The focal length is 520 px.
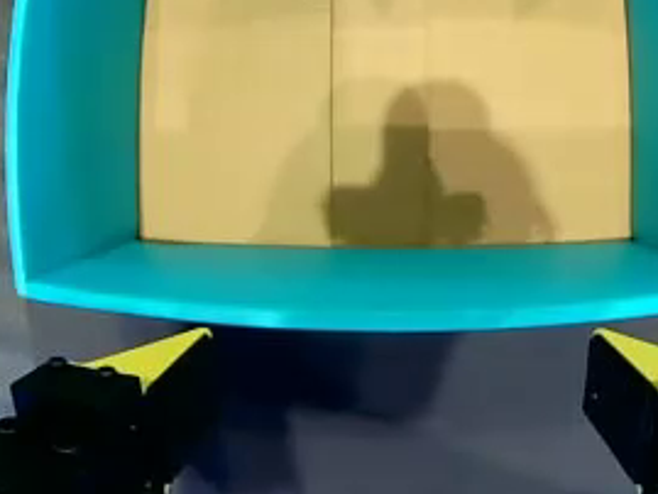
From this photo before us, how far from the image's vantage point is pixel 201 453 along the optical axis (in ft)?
1.33

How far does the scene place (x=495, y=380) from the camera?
359 mm

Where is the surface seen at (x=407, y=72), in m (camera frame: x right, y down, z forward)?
(0.050, -0.114, 0.322)

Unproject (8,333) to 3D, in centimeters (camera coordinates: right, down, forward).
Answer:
(-30.4, 9.6, 42.1)

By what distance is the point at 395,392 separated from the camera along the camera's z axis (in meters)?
0.37

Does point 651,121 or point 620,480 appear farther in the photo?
point 620,480

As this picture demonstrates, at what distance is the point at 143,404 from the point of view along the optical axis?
8.7 centimetres

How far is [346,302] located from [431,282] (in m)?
0.05

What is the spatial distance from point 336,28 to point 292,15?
3.2cm

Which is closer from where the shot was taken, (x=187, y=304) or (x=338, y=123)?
(x=187, y=304)

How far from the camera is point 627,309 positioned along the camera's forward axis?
202mm

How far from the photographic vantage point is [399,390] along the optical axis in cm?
37.0

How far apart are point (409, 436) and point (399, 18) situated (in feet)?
1.00

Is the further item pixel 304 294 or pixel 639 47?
pixel 639 47

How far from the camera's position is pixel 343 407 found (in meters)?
0.38

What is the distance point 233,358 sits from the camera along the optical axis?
0.38 meters

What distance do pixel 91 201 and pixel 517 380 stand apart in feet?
1.03

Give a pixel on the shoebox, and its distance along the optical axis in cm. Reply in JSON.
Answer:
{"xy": [94, 35], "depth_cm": 28.4}
